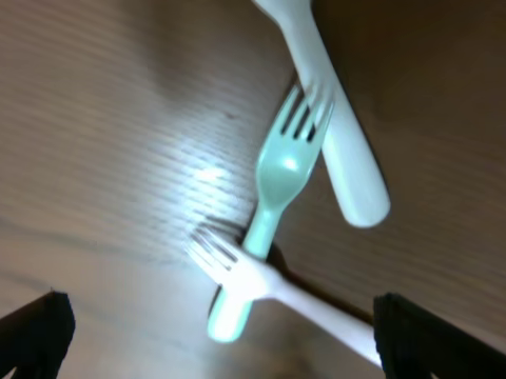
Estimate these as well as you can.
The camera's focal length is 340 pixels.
Before grasping the fork near [291, 148], what lateral and vertical alignment move is needed? Right: 0.034 meters, up: 0.020 meters.
Before grasping the white handle near [356, 179], what lateral and vertical alignment move is needed? Right: 0.067 meters, up: 0.005 meters.
If the end effector travels 0.1 meters straight along where it's pointed, does it stop short of the white handle near [356, 179]? Return a boolean. False
